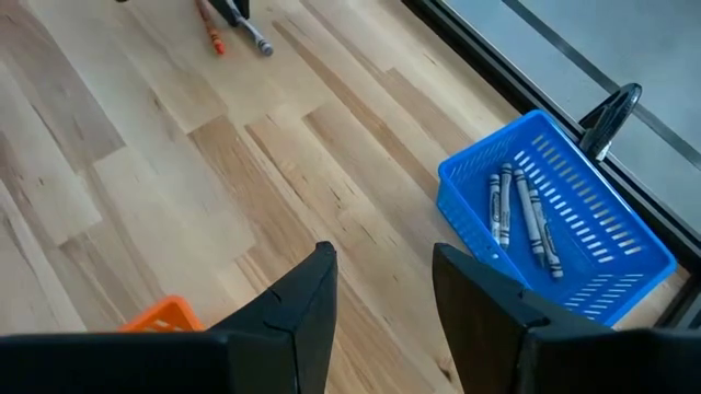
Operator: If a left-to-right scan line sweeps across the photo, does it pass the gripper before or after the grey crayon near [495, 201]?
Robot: before
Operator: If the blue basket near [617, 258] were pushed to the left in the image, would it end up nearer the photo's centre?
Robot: yes
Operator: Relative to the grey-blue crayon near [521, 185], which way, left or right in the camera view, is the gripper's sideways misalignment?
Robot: left
